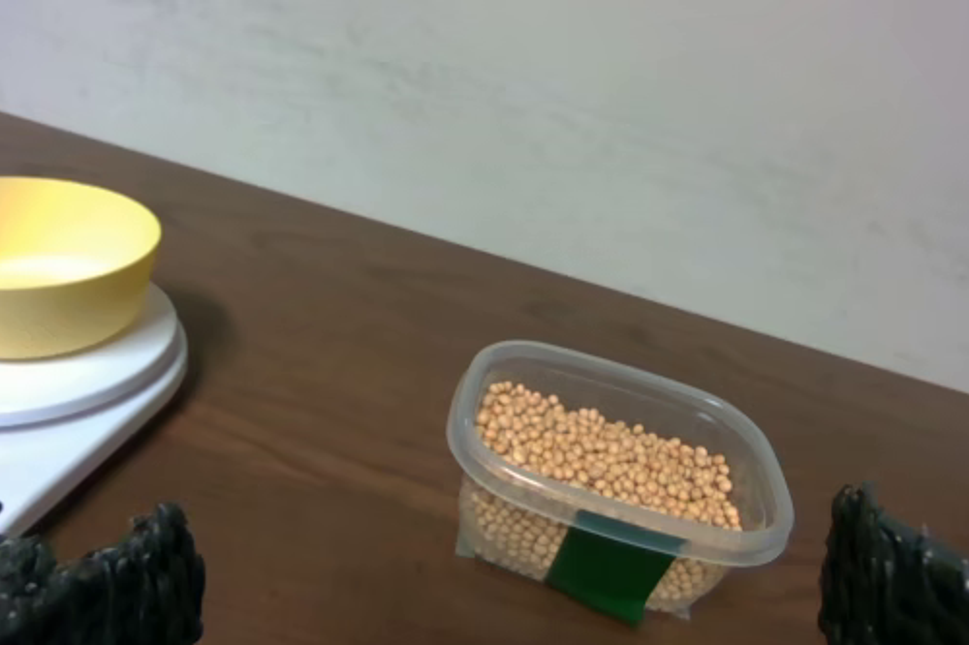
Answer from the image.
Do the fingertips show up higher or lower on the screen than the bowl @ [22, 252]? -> Lower
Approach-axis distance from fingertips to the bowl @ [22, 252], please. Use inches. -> 9.7 inches
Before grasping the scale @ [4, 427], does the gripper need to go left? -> Yes
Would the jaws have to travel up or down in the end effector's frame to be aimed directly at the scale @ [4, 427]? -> Down
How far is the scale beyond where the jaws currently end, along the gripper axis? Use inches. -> 6.0 inches
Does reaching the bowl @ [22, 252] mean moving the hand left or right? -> Left
